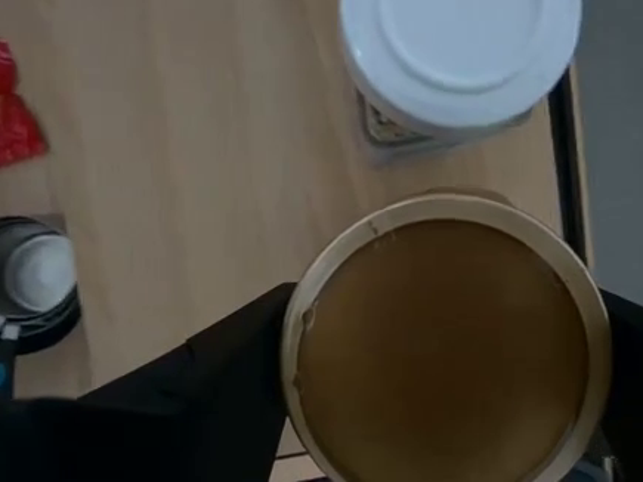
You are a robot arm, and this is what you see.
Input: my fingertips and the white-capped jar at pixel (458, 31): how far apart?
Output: 57 millimeters
